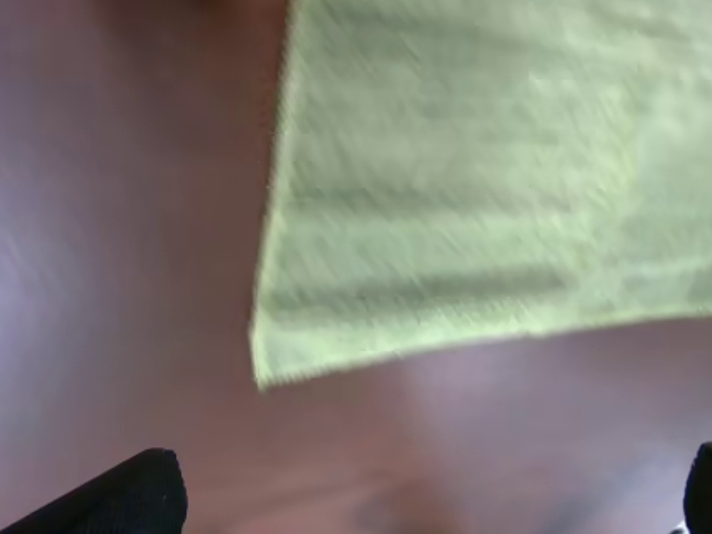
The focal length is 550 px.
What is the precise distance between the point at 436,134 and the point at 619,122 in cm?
8.7

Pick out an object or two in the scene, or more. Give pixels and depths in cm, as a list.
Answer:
- cloth (558,158): 21.1 cm

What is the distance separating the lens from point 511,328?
10.71 inches

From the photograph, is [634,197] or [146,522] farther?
[634,197]

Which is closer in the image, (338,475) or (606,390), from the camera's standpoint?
(338,475)

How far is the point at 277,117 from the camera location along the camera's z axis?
15.8 centimetres

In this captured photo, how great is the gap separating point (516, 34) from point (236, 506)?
0.239 meters

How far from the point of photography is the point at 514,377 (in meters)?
0.306

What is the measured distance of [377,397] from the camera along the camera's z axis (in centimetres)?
26.3

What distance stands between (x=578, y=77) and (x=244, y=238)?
129 millimetres

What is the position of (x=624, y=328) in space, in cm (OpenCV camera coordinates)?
(17.0, 3.9, 33.0)

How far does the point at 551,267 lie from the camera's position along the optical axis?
0.254 meters

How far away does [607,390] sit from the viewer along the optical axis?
38.0 centimetres

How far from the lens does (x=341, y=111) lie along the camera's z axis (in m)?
0.164

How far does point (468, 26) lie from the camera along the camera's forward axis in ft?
0.531

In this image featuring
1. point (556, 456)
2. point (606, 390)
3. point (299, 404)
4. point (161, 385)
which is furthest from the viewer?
point (556, 456)

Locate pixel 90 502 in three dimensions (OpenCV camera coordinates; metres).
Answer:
(-0.034, 0.031, 0.075)

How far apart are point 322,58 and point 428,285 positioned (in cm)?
10.6
